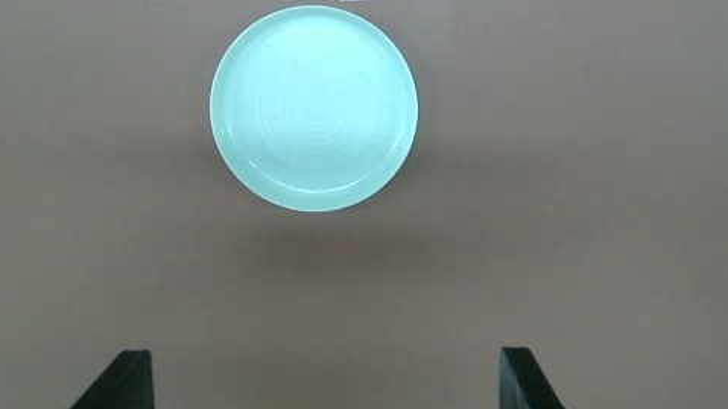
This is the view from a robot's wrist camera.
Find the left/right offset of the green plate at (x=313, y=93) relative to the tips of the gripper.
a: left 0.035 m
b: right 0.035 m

a: left 0.035 m

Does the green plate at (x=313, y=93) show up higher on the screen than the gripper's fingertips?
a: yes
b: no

a: yes

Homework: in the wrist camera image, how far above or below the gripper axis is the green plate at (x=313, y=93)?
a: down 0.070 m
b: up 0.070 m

b: up 0.070 m

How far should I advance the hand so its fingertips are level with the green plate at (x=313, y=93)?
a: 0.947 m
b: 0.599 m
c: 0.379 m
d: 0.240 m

c: 0.379 m

